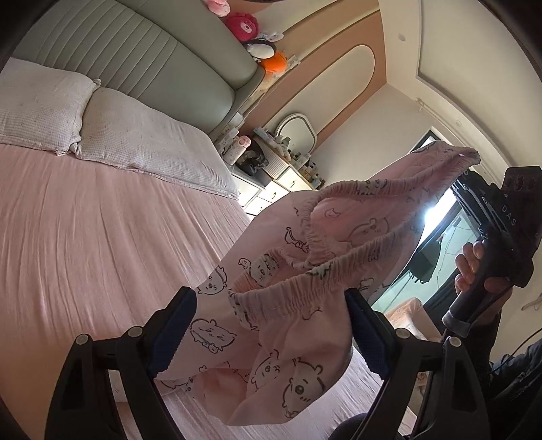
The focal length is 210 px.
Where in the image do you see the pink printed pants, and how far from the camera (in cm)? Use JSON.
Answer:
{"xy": [305, 288], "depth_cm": 9.6}

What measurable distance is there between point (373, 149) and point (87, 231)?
2405mm

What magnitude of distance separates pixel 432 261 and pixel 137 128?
2.765 metres

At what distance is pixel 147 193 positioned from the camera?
0.457 metres

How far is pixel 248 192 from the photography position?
1359mm

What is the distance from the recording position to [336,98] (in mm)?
1665

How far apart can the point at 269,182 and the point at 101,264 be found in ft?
4.221

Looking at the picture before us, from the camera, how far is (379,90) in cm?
186.6

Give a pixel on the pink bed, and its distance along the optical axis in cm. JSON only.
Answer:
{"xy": [102, 237], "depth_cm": 26.9}

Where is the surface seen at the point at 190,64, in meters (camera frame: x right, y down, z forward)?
(-0.332, -0.716, 0.636)

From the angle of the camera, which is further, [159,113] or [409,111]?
[409,111]

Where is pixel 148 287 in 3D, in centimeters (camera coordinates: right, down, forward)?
(-19.1, 8.9, 28.9)

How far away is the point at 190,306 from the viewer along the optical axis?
9.4 centimetres

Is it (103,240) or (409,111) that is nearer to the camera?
(103,240)

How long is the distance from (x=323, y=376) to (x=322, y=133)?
7.630 feet

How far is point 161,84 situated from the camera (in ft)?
1.965

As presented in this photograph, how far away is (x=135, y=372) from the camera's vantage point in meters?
0.045

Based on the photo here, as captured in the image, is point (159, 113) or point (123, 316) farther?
point (159, 113)

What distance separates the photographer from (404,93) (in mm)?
1736
